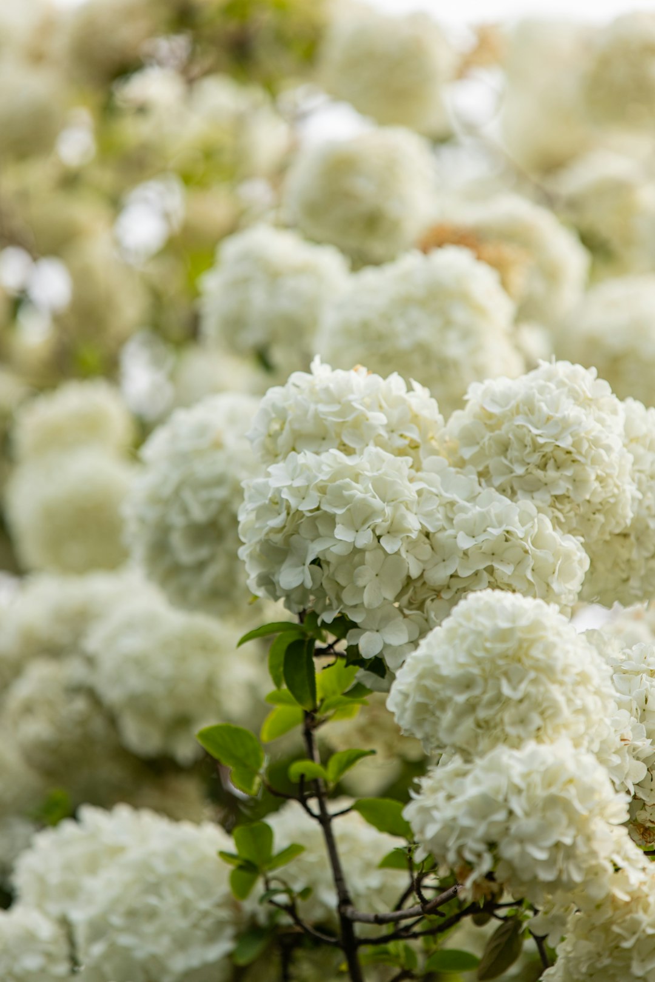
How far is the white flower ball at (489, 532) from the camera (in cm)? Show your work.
Edges: (424, 564), (589, 563)
Real span ≈ 9.7 cm
Apparent span = √((589 - 424)² + (564 - 563)²) = 165 px
Focal length ≈ 3110 px
Depth = focal length · real span / apparent span = 3110 · 9.7 / 165 = 182.8 cm
